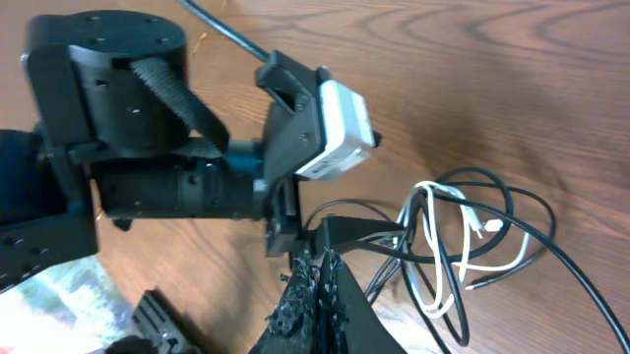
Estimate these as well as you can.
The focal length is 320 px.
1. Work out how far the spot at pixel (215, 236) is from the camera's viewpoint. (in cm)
~59.7 centimeters.
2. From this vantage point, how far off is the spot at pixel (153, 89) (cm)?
~15.6 centimeters.
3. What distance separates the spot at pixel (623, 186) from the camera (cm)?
~32.5 centimeters.
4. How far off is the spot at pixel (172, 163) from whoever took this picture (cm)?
~19.9 centimeters.
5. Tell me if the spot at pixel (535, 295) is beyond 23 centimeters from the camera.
Yes.
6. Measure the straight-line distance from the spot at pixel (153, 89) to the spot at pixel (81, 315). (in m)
~1.040 meters.
